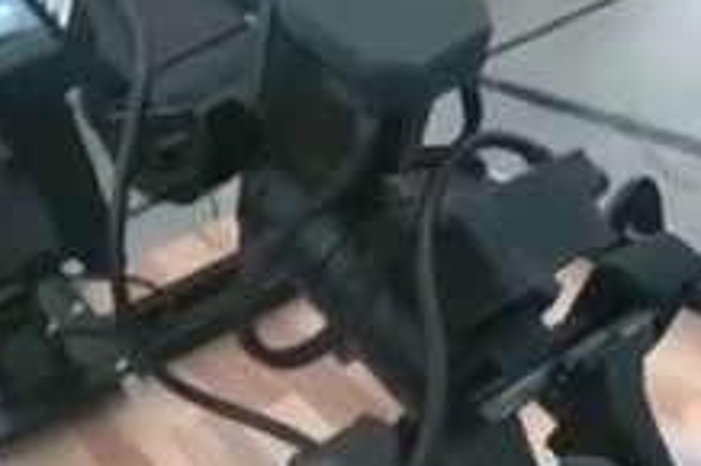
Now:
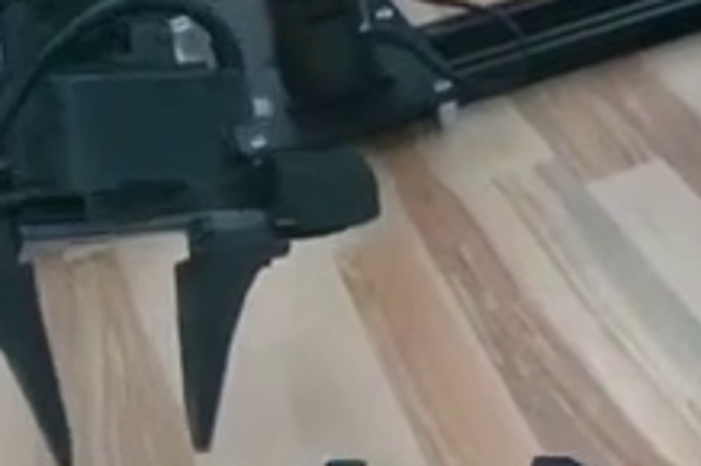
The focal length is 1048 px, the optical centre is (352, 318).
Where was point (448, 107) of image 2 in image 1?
[130, 379]
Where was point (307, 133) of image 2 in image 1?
[17, 419]
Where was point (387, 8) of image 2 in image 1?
[79, 303]
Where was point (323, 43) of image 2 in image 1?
[15, 348]
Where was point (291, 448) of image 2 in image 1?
out of view
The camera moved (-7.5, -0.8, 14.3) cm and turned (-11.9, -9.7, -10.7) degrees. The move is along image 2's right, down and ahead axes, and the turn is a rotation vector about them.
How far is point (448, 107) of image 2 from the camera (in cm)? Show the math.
Match in image 1: (130, 379)
Lens distortion: small
Corrected for the turn = (130, 379) rotated by (11.9, 9.7, 10.7) degrees = (322, 136)
Parallax in x = 322 − 448 = -126 px
Pixels from centre = 322 − 352 = -30 px
Depth = (focal length × move right − pixels from centre × move ahead) ÷ parallax = (1048 × (-7.5) − (-30) × 14.3) ÷ (-126) = (-7860 − (-429)) ÷ (-126) = -7431 ÷ (-126) = 59.0 cm
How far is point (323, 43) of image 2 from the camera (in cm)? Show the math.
Match in image 1: (15, 348)
Lens distortion: small
Corrected for the turn = (15, 348) rotated by (11.9, 9.7, 10.7) degrees = (217, 86)
Parallax in x = 217 − 323 = -106 px
Pixels from centre = 217 − 352 = -135 px
Depth = (focal length × move right − pixels from centre × move ahead) ÷ parallax = (1048 × (-7.5) − (-135) × 14.3) ÷ (-106) = (-7860 − (-1930.5)) ÷ (-106) = -5929.5 ÷ (-106) = 55.9 cm
